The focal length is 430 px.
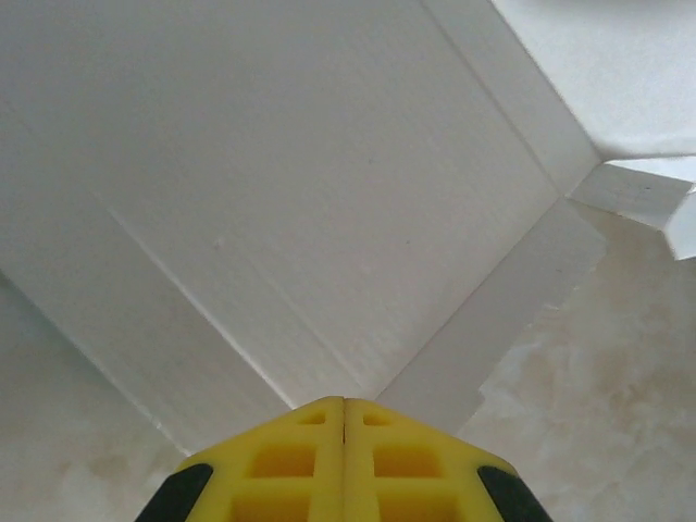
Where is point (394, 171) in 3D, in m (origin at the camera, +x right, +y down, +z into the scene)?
(0.020, -0.034, 0.157)

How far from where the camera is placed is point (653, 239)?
20.8 cm

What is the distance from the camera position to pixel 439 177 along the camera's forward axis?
16.5 cm

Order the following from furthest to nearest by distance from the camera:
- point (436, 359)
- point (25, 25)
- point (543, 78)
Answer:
point (543, 78), point (436, 359), point (25, 25)

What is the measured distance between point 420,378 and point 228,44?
13.3cm

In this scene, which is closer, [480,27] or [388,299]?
[388,299]

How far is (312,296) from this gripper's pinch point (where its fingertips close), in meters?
0.057

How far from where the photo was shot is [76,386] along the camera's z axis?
0.118m

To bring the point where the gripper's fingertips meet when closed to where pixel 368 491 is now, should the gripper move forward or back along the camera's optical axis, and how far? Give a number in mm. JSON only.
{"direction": "back", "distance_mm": 36}

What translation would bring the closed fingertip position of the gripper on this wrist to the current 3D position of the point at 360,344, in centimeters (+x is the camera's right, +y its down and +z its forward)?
(0.6, -0.6, 5.6)

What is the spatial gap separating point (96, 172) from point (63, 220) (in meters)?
0.016

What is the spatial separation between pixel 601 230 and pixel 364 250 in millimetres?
120

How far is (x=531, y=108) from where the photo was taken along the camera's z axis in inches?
7.20

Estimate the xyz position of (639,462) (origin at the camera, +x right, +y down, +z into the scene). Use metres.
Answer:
(0.140, 0.093, 0.198)

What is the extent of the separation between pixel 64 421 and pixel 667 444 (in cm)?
25.4

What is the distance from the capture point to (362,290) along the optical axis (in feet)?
0.495

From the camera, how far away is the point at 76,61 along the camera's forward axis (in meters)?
0.122

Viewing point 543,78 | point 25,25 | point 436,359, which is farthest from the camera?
point 543,78

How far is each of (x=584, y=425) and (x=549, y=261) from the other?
0.244 ft

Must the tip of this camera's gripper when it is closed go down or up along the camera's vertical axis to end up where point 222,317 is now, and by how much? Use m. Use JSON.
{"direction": "up", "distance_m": 0.018}

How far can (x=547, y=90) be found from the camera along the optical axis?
0.187m

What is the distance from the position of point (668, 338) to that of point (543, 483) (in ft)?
0.328

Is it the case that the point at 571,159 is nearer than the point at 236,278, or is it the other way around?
the point at 236,278

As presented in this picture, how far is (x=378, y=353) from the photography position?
0.152m

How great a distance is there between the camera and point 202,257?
132 millimetres

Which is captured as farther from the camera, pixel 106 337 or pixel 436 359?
pixel 436 359

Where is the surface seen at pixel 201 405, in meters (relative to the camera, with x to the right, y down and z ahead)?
(-0.042, 0.043, 0.130)
